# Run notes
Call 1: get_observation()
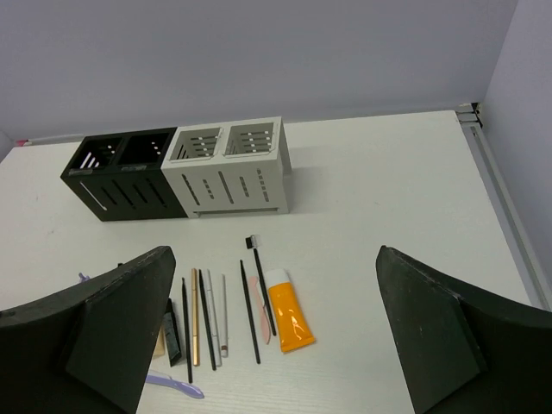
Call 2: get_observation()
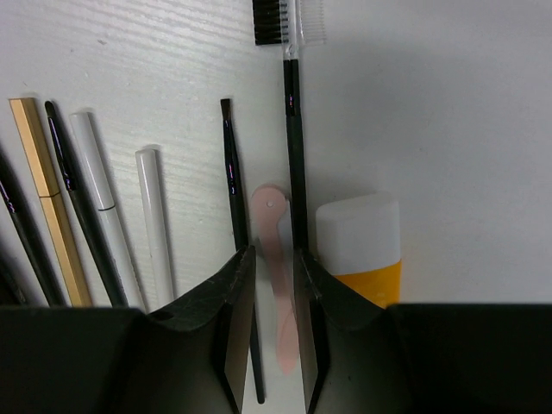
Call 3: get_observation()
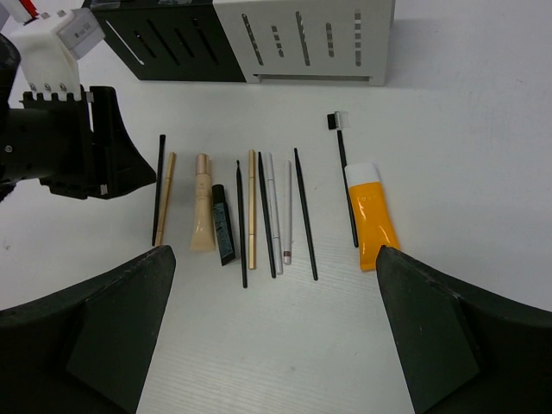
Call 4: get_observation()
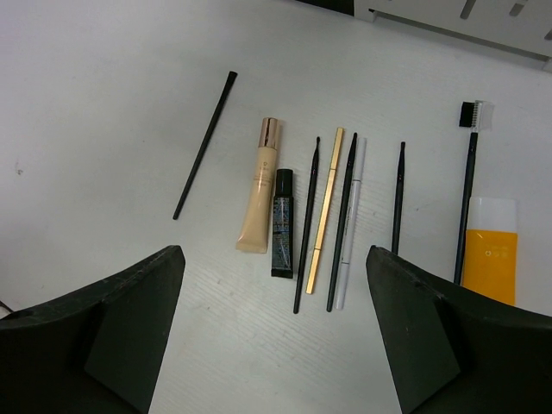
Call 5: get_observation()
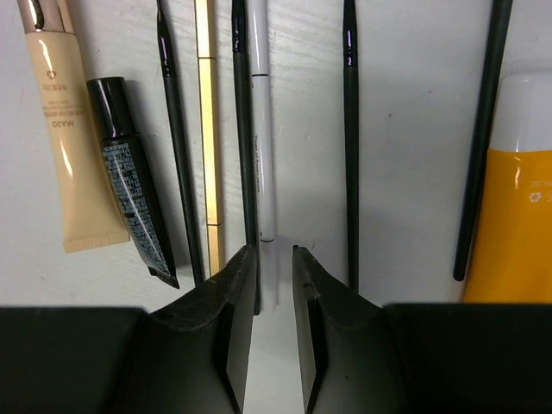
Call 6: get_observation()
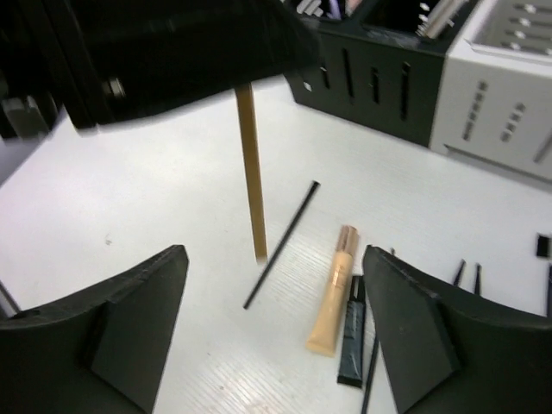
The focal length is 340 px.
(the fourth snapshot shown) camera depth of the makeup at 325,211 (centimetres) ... 30.2
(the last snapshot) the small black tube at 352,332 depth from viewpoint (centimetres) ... 30.0
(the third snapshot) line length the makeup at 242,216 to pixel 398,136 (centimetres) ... 20.6
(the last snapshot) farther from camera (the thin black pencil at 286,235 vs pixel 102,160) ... pixel 102,160
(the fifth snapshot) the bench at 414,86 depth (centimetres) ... 13.7
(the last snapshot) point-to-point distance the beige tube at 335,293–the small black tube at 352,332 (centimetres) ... 3.8
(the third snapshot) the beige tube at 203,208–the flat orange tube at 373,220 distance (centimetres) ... 19.7
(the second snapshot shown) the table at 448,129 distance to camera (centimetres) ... 13.6
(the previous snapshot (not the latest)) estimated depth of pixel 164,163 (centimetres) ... 15.9
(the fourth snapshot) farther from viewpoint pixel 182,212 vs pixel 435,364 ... pixel 182,212
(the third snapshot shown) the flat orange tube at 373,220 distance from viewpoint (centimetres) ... 35.4
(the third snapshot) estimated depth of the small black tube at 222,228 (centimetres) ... 39.2
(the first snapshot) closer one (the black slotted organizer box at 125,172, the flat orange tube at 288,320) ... flat orange tube
